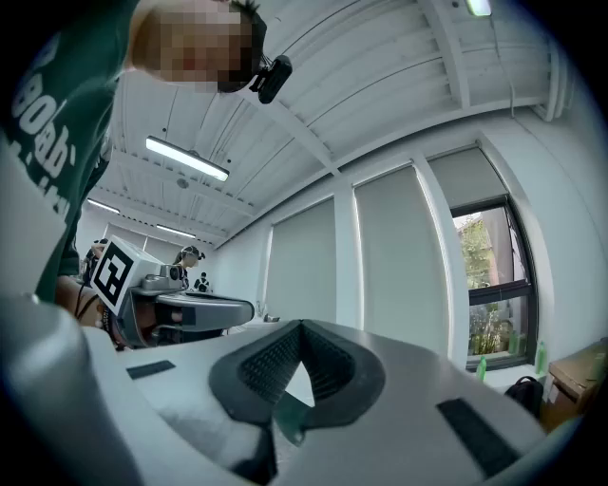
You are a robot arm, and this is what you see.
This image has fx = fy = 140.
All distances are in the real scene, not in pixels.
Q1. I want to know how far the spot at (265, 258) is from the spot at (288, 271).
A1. 60cm

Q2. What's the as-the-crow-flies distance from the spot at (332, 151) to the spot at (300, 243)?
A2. 125cm

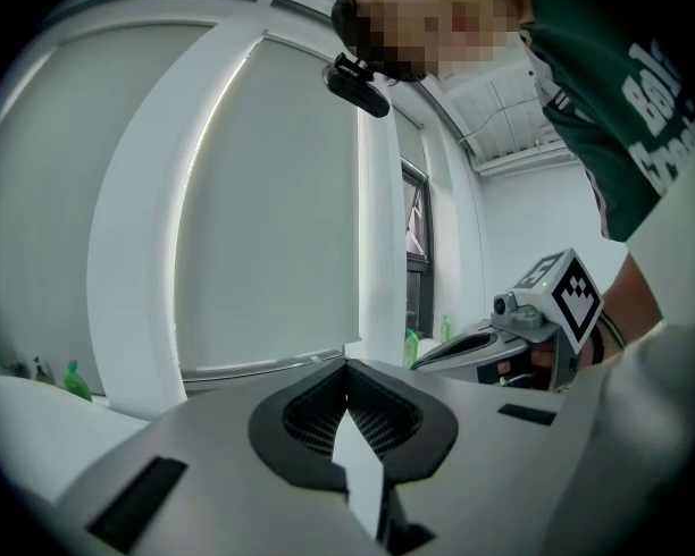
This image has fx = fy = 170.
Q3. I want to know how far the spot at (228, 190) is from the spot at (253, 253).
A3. 24cm

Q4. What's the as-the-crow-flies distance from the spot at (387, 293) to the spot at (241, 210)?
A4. 64cm

